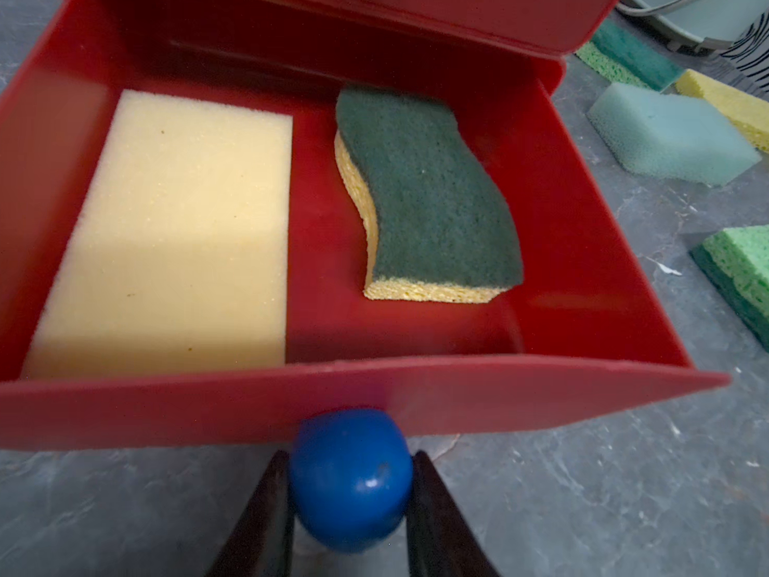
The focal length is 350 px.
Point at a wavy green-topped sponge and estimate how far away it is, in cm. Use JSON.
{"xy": [429, 190], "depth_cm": 16.2}
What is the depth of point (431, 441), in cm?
13.2
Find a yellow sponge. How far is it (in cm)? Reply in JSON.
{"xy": [169, 234], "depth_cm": 12.1}
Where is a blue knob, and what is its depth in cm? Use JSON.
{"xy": [349, 492], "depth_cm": 7.0}
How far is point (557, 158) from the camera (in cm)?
14.7
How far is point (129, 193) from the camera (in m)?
0.125
